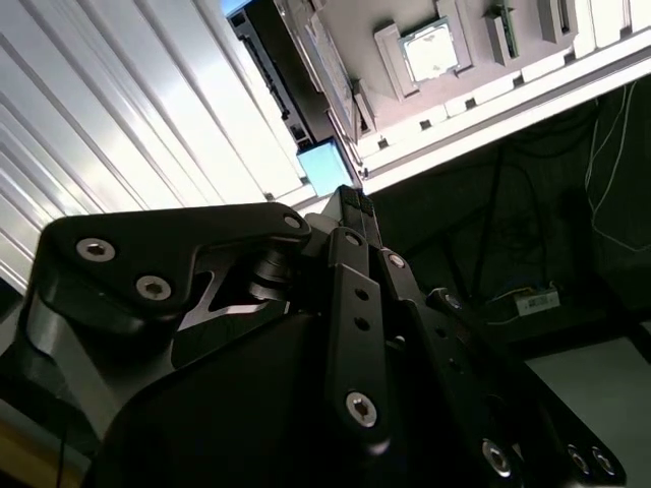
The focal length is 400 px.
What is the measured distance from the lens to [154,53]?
12.72 inches

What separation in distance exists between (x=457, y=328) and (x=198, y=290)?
0.218 ft

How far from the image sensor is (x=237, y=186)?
388 millimetres

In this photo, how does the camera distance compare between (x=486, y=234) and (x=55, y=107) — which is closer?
(x=55, y=107)

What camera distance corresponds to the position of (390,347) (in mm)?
92

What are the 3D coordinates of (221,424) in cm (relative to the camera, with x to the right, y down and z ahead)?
(-1.6, 2.8, 6.1)

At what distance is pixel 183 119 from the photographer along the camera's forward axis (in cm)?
35.3

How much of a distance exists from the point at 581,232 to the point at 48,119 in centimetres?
151.9

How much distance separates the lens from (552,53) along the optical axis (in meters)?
0.306

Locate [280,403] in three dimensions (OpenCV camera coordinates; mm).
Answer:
(-8, 28, 68)

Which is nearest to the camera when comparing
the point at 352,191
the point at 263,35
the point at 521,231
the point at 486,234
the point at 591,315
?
the point at 352,191

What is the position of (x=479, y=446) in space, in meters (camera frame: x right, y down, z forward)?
(0.026, 0.034, 0.067)

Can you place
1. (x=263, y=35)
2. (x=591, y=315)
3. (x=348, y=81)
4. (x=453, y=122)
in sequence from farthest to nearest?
(x=591, y=315)
(x=453, y=122)
(x=348, y=81)
(x=263, y=35)

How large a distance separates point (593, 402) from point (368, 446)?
69.51 inches

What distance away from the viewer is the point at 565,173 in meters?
1.257

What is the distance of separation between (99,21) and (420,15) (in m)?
0.248

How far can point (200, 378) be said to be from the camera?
66mm

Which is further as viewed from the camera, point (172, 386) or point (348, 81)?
point (348, 81)

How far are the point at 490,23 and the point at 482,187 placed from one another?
1.057 meters

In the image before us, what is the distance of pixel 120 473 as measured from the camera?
50 millimetres

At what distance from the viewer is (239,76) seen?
33.3 centimetres

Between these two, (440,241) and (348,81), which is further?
(440,241)

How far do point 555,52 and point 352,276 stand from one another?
30.9 centimetres
